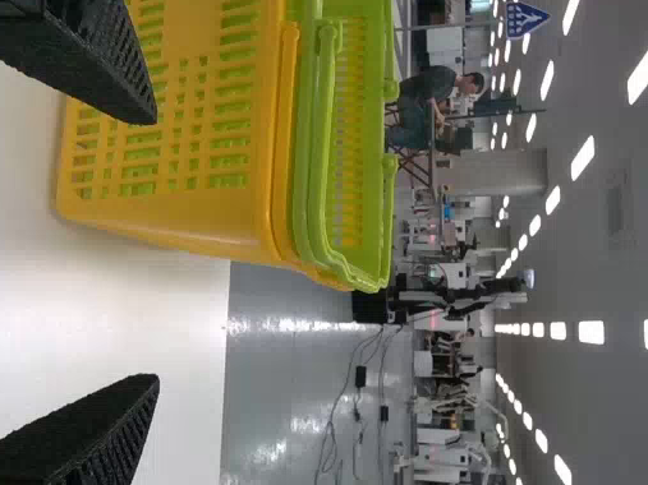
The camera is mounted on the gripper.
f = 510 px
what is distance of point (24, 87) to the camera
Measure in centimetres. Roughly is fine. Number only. 35
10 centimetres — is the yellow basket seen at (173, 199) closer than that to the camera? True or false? False
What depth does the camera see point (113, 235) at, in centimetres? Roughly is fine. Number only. 44
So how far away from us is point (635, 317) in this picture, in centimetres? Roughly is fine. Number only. 458
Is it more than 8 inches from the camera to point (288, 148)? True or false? True
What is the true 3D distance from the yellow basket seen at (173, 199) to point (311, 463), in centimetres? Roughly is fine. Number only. 335
